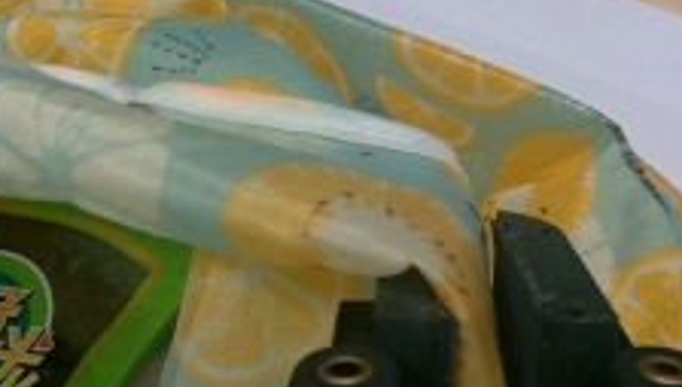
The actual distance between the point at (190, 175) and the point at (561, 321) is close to 6.6 cm.
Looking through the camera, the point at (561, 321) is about 7.3 cm away.
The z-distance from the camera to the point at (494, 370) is 8.6 cm.
